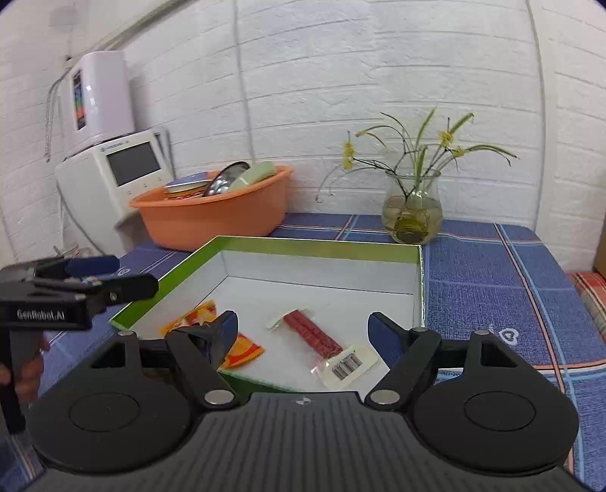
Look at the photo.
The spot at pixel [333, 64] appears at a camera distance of 49.6cm.
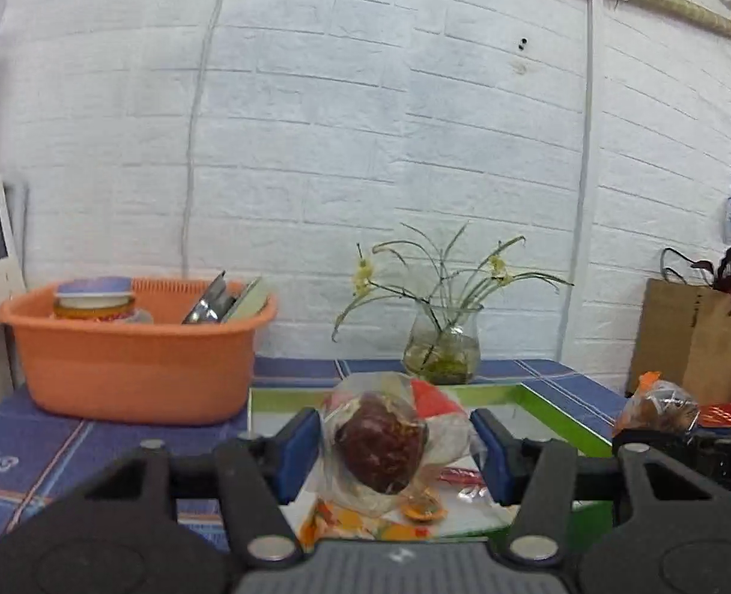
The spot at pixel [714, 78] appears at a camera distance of 75.6cm.
